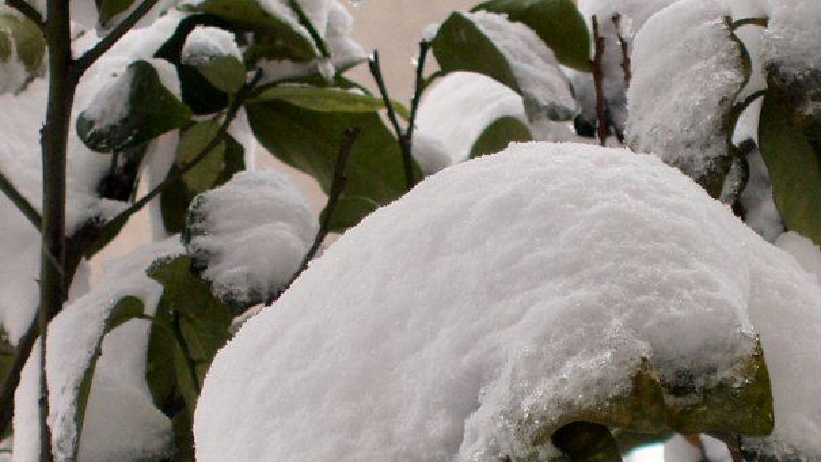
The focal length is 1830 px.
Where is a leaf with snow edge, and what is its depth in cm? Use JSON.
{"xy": [818, 189], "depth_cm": 65.5}
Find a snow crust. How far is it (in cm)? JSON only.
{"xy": [498, 345], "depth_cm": 46.1}
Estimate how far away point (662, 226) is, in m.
0.48
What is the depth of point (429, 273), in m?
0.48
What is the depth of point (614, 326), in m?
0.45
